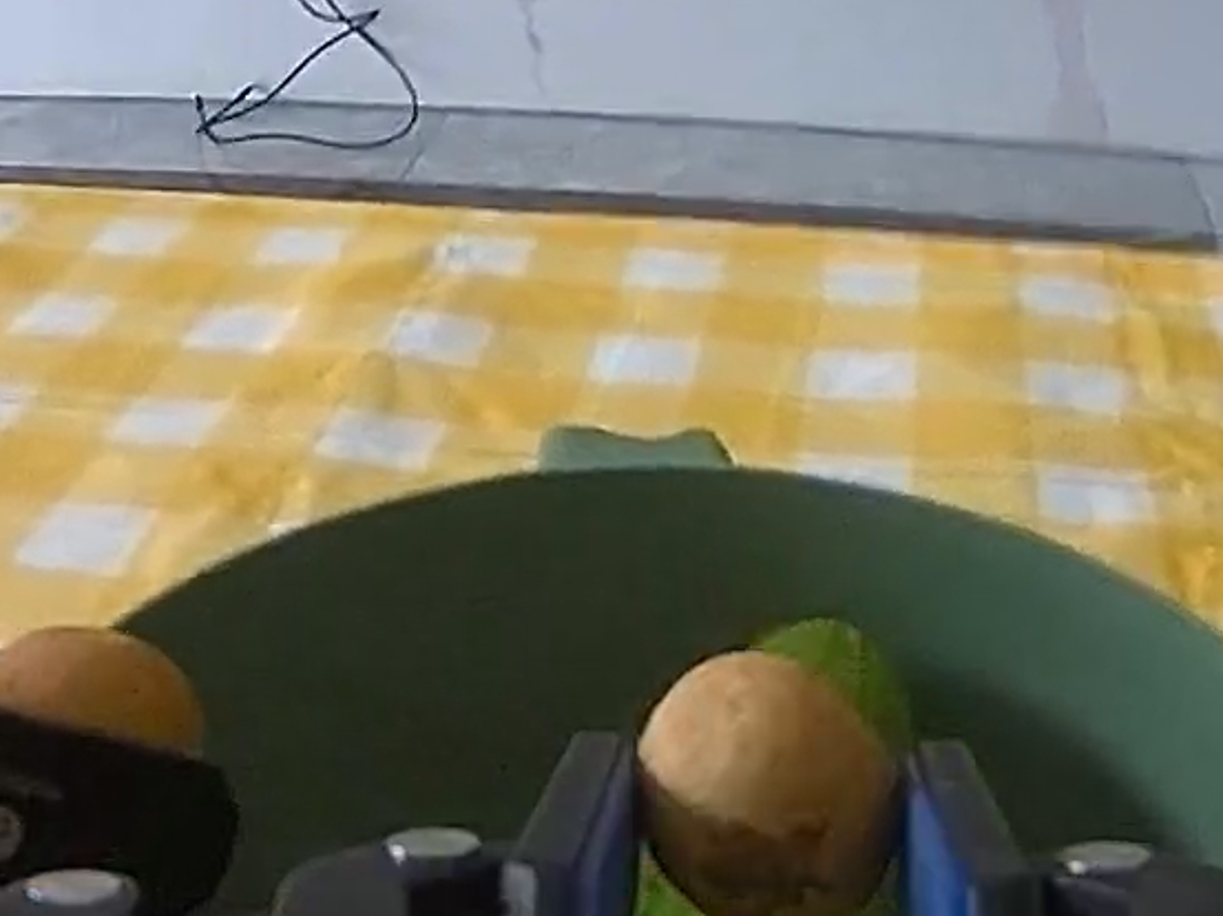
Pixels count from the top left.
Where should a robot be, left or right of the green bowl located at (385, 669), to pull it away from the side edge of the picture it's nearest? right
Sliding the camera sideways to centre the green bowl located at (385, 669), which way should it move, left or right? left
